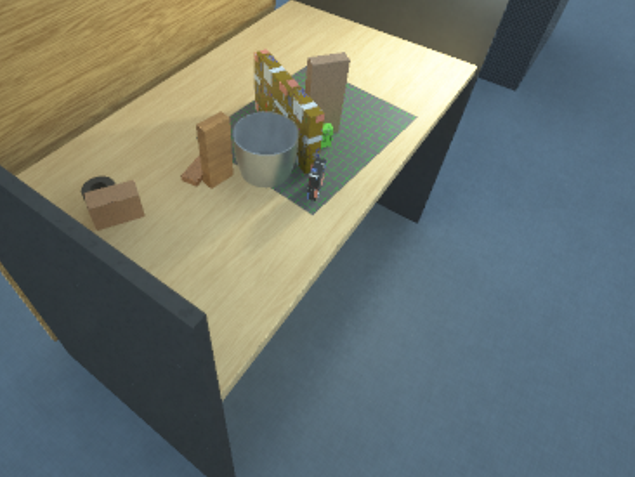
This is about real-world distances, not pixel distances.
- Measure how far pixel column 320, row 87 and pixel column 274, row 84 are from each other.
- 96 millimeters
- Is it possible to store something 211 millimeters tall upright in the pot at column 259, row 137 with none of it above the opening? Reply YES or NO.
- NO
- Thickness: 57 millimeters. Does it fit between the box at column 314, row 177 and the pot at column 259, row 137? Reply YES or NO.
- NO
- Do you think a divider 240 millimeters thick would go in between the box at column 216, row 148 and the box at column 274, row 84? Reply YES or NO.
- NO
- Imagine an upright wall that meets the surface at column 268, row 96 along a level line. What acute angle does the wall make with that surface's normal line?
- 90°
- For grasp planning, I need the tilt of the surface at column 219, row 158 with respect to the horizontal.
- 90°
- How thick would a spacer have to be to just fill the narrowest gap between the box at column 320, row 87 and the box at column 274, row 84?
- 28 millimeters
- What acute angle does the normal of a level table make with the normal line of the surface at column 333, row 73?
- 90°
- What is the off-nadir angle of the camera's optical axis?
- 37°
